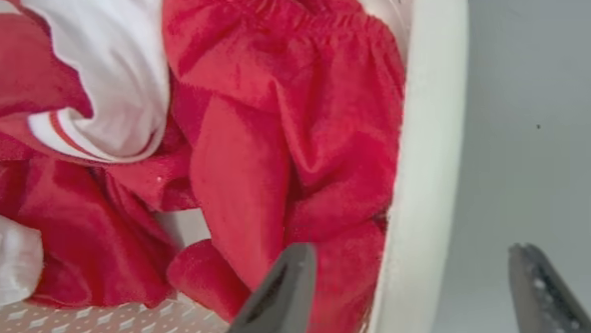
I want to know how far the spot at (11, 177) is from the camera. (in cm) Leave out the unit. 27.2
The spot at (166, 126) is how far from the camera in cm? Leave out the unit. 24.8
How far off is the spot at (63, 106) from whoever took this picture in cm? Leave out the unit. 23.7
In this picture, how far from the camera is the spot at (120, 186) in cm? Leave out the unit. 26.5
Tell me the distance from the camera to the spot at (20, 82). (in cm) Leave out the unit. 23.8
